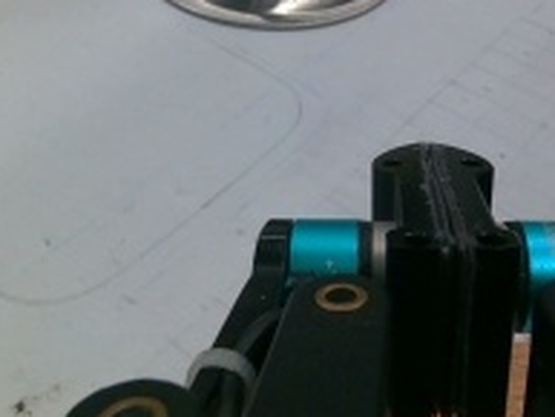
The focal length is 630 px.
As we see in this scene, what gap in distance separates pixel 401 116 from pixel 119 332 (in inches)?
5.78

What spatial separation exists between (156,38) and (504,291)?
0.269 m

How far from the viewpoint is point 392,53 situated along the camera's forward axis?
0.304 m

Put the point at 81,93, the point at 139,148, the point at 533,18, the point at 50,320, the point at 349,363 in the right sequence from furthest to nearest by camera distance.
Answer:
the point at 533,18, the point at 81,93, the point at 139,148, the point at 50,320, the point at 349,363

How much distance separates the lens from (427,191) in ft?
0.266

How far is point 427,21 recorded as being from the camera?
323 millimetres

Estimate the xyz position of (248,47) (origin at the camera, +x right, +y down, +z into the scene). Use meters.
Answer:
(-0.013, -0.079, 0.305)

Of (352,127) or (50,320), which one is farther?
(352,127)

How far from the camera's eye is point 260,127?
0.267 m

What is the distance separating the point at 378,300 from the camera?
0.209 ft

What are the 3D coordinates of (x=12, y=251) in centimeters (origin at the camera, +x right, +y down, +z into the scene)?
(-8.8, 1.4, 22.7)

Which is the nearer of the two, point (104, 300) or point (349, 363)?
point (349, 363)

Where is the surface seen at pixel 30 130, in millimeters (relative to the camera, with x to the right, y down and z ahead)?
(-98, -32, 266)

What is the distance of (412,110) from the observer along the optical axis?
10.83 inches

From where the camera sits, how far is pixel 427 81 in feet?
0.947

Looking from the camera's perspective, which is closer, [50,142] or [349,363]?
[349,363]

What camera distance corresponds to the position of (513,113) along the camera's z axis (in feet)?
0.900

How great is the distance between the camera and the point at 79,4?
12.90 inches

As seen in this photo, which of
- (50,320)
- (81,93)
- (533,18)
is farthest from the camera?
(533,18)

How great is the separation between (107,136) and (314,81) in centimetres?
9.3

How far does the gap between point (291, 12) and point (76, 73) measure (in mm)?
107

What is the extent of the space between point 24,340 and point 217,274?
0.199ft

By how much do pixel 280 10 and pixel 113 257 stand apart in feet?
0.528
